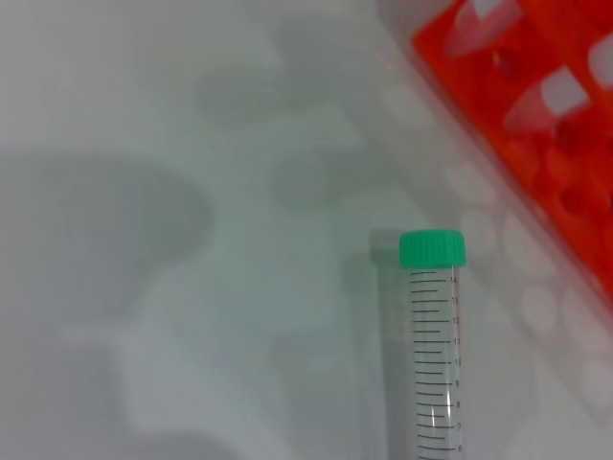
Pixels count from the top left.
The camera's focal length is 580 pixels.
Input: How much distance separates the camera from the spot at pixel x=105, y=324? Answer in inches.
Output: 6.2
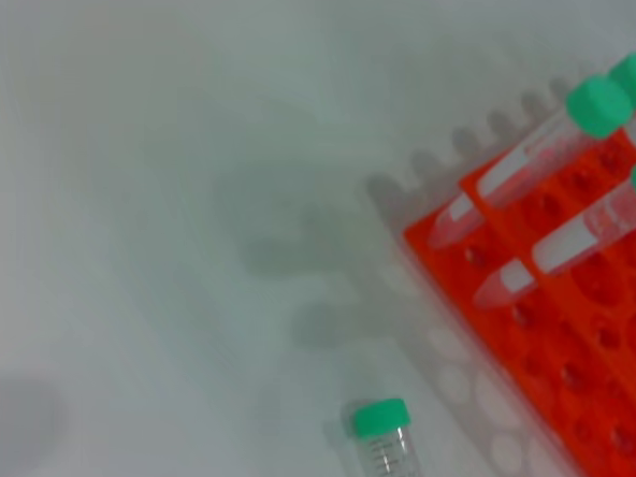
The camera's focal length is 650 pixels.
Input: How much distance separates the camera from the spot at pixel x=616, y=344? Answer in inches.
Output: 10.2
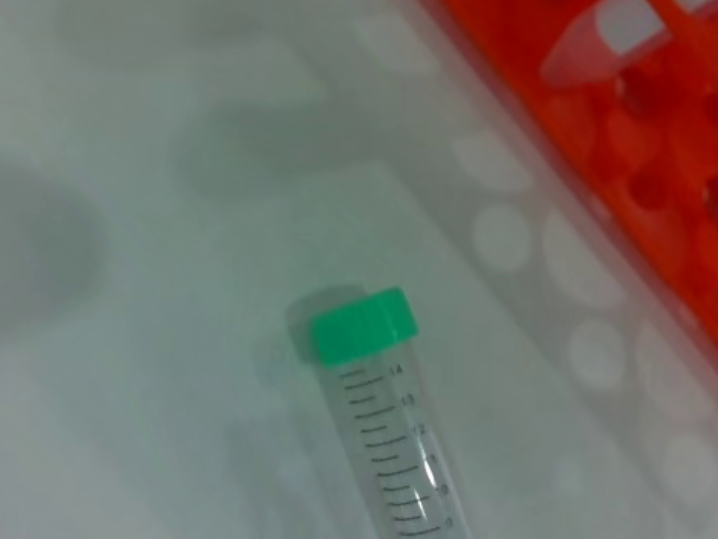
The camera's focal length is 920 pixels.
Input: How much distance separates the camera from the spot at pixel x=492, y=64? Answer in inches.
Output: 8.5
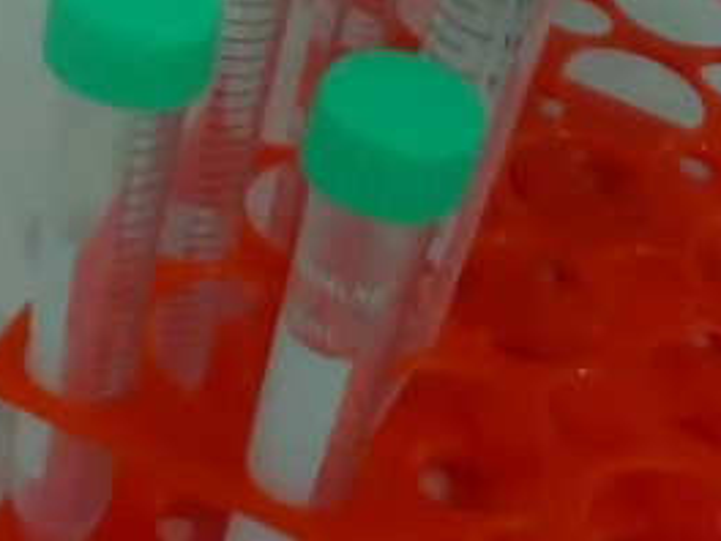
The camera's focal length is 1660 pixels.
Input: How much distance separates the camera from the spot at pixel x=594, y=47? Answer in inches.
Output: 13.4
